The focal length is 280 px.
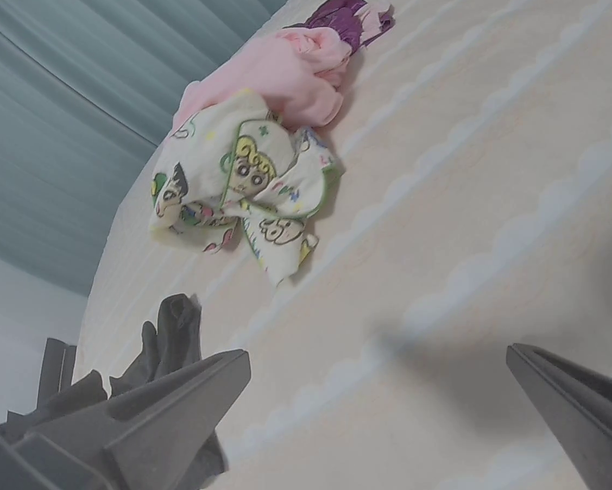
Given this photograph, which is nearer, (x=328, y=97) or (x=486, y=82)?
(x=486, y=82)

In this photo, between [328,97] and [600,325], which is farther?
[328,97]

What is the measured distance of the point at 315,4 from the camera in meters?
0.541

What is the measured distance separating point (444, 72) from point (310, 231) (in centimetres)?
16.4

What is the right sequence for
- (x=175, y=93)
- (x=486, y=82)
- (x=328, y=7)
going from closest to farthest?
(x=486, y=82)
(x=328, y=7)
(x=175, y=93)

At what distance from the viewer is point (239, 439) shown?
186 millimetres

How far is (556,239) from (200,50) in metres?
1.690

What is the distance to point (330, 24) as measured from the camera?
1.026ft

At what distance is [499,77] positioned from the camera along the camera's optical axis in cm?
13.8

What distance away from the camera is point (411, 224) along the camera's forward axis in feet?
0.498

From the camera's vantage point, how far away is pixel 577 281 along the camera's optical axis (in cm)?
8.0

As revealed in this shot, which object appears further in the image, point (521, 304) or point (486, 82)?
point (486, 82)

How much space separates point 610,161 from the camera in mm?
78

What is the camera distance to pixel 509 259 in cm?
10.5

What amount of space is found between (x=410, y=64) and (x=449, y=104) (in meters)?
0.080

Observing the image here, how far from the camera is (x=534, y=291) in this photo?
3.63 inches

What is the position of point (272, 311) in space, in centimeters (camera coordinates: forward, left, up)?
(21.2, 2.6, -4.9)

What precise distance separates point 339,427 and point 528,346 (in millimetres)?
105

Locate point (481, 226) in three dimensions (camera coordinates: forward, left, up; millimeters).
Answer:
(120, -85, 8)

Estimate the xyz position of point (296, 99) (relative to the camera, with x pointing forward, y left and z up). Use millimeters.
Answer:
(217, 12, 119)

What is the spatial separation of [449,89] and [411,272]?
13.8cm

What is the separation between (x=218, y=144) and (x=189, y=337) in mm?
193

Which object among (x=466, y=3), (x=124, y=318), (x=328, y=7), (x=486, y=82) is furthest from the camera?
(x=124, y=318)
